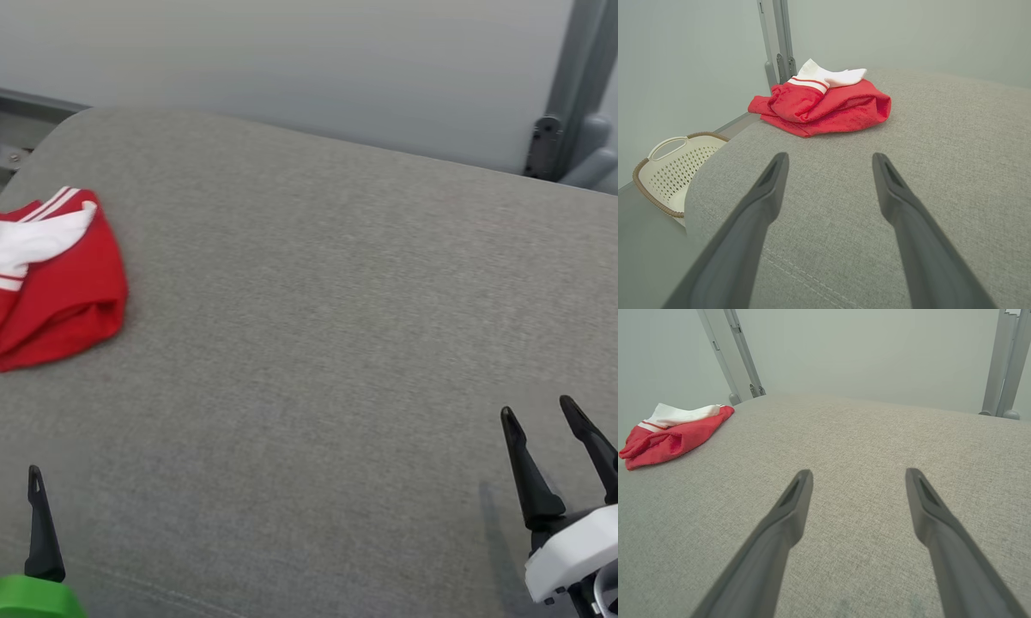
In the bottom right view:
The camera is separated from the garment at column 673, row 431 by 0.368 meters.
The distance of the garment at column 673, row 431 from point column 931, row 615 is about 0.397 meters.
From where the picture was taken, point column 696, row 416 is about 0.443 meters away.
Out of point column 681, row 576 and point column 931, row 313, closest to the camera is point column 681, row 576.
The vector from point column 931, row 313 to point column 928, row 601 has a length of 0.591 meters.
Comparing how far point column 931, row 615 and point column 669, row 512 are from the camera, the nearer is point column 931, row 615.
